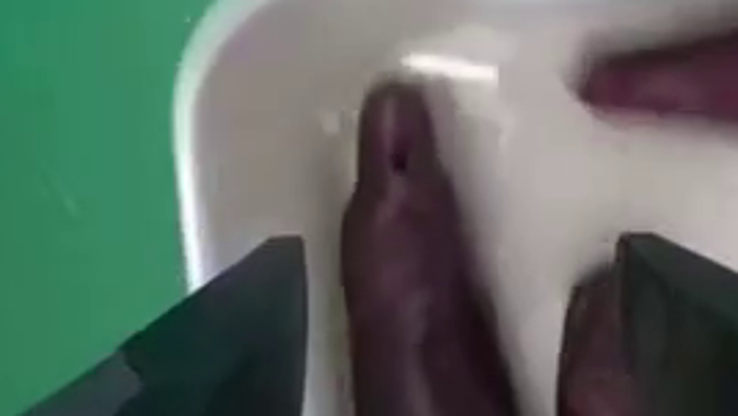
Operator: From where the camera sits, does the eggplants at pixel [422, 345] lie nearer than the surface at [172, 395]?
Robot: No
Operator: Which has the larger distance to the camera, the surface at [128, 271] or the surface at [389, 326]? Reply in plain English.
Robot: The surface at [128, 271].
Operator: camera to the surface at [579, 34] distance pls
Reply in plain English.
Robot: Close to 19 cm.
Operator: Checking: how far is the surface at [359, 194] from the eggplants at pixel [422, 345]? Reply in plain English.
Robot: My estimate is 3 cm.
Operator: Could you check which is nearer to the camera, the surface at [78, 359] or the surface at [359, 194]? Reply in plain English.
Robot: That's the surface at [359, 194].
